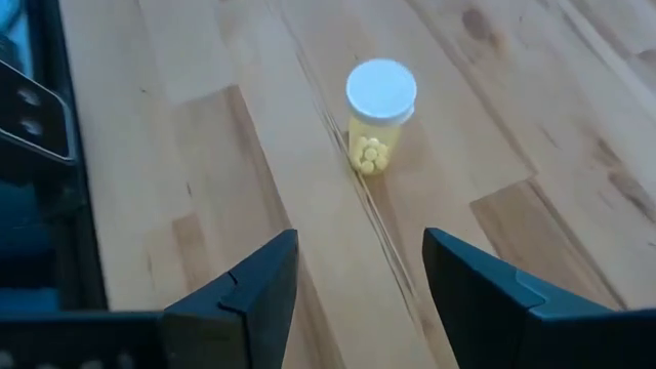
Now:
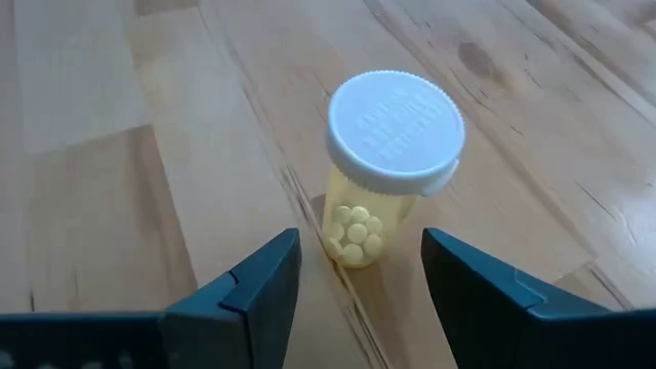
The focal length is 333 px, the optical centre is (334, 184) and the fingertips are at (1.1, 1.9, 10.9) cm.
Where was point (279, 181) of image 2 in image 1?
[321, 121]
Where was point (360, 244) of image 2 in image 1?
[372, 161]
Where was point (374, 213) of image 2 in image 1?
[382, 142]
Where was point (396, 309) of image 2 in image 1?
[392, 200]
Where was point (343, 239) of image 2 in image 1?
[362, 158]
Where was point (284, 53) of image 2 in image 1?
[325, 27]
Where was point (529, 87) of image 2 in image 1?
[517, 47]
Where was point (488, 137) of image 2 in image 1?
[474, 90]
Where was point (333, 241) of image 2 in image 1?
[356, 159]
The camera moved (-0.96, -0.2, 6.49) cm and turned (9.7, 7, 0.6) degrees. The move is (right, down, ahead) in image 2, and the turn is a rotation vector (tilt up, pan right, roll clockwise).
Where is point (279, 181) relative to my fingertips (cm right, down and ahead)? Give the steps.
Match in image 1: (321, 121)
Lens distortion: small
Corrected for the turn = (321, 121) rotated by (-9.7, -7, -0.6) degrees = (280, 178)
Parallax in y = 178 - 181 = -3 px, too small to triangulate
Estimated depth ≈ 12.1 cm
Right of the camera = (x - centre x) · depth / focal length = (279 - 334) · 12.1 / 333 = -2.0 cm
Down from the camera = (y - centre y) · depth / focal length = (181 - 184) · 12.1 / 333 = -0.1 cm
From the fingertips = (right, down, depth) - fingertips = (-2.0, -0.1, 12.1) - (1.1, 1.9, 10.9) = (-3.1, -2.0, 1.2) cm
Between the fingers? no
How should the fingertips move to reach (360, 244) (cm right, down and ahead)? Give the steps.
Match in image 1: (372, 161)
Lens distortion: small
Corrected for the turn = (372, 161) rotated by (-9.7, -7, -0.6) degrees = (331, 217)
Parallax in x = 331 - 360 = -29 px
Pixels from centre = 331 - 334 = -3 px
Depth = (focal length · move right - pixels from centre · move ahead) / parallax = (333 · (-0.96) - (-3) · 6.49) / (-29) = (-319.68 - (-19.47)) / (-29) = -300.21 / (-29) = 10.4 cm
Right of the camera = (x - centre x) · depth / focal length = (360 - 334) · 10.4 / 333 = 0.8 cm
Down from the camera = (y - centre y) · depth / focal length = (244 - 184) · 10.4 / 333 = 1.9 cm
From the fingertips = (right, down, depth) - fingertips = (0.8, 1.9, 10.4) - (1.1, 1.9, 10.9) = (-0.3, 0.0, -0.5) cm
Between the fingers? yes
